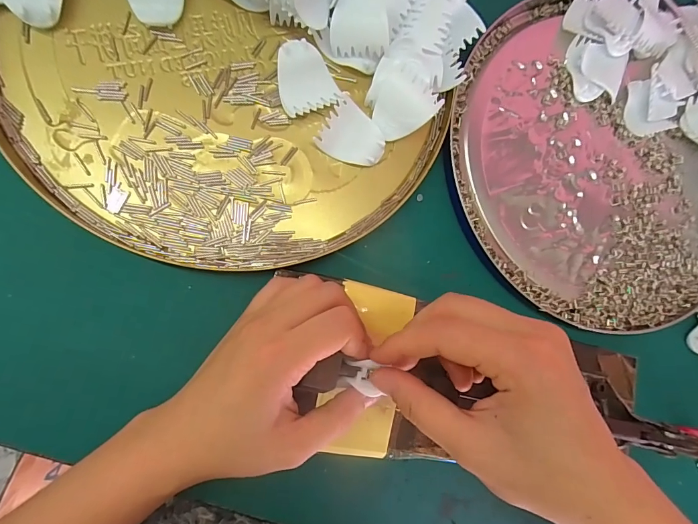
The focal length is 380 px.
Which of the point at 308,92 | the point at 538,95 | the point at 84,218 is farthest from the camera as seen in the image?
the point at 538,95

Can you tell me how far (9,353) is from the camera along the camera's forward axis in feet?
1.714

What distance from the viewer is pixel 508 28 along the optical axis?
0.995 feet

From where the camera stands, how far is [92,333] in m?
0.636

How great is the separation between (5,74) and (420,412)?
30.9 cm

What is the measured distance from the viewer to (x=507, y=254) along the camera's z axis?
0.912 ft

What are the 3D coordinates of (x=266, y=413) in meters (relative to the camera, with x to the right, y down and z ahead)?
(-0.040, 0.073, 0.183)

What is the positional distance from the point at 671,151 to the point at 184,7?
0.388 metres

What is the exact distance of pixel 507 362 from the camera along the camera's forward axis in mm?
156

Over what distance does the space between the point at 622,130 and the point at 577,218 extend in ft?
0.286

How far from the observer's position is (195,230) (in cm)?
24.1

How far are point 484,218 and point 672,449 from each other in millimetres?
182

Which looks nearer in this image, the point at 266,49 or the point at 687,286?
the point at 266,49

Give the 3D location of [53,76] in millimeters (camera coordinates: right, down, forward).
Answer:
(-182, -115, 233)

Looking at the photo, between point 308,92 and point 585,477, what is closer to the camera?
point 585,477

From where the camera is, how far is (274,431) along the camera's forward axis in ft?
0.615

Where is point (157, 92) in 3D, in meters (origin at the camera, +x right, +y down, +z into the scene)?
(-0.125, -0.110, 0.246)

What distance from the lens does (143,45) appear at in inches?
9.70

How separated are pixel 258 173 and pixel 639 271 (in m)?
0.296

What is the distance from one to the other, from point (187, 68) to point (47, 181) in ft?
0.369

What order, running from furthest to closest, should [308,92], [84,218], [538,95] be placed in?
1. [538,95]
2. [308,92]
3. [84,218]

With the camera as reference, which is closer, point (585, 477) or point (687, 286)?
point (585, 477)

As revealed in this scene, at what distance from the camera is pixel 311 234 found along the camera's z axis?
256 mm
